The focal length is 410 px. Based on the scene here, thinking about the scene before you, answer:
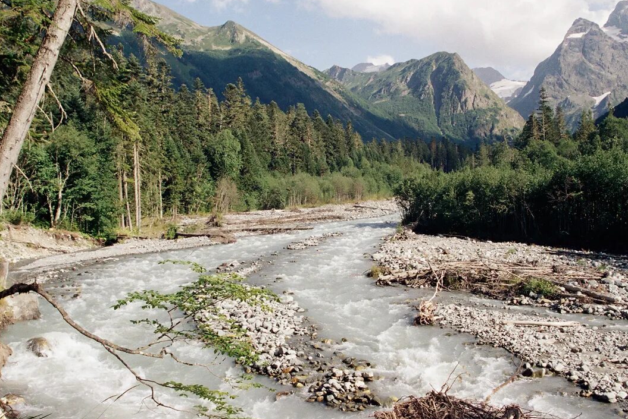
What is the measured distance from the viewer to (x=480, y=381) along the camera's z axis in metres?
9.52

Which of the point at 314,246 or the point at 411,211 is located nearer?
the point at 314,246

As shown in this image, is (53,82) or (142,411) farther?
(142,411)

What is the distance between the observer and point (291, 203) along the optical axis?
78.4m

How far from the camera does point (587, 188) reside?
30.1m

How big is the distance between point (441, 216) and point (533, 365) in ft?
106

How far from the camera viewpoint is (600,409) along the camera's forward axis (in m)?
8.16

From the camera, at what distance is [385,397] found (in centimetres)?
896

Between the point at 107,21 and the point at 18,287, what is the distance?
3958 mm

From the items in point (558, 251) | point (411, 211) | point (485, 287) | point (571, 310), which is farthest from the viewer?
point (411, 211)

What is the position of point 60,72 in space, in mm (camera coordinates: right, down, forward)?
(-4307, -2324, 7021)

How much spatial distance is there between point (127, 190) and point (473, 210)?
114 feet

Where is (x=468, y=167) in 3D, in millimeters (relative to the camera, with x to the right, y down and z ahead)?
(17692, -4826, 46579)

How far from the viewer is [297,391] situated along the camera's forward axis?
9483 mm

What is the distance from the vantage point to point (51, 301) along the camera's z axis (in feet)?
14.0

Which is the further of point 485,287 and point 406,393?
point 485,287

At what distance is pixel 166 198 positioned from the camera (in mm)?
56028

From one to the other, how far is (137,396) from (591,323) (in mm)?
13630

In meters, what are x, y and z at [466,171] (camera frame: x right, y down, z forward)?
(16.09, -4.00, 42.84)

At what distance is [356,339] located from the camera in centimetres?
1263

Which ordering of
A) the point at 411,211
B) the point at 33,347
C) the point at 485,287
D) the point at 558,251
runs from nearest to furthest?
the point at 33,347, the point at 485,287, the point at 558,251, the point at 411,211

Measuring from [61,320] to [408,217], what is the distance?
37.3m

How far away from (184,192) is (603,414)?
57.3 meters
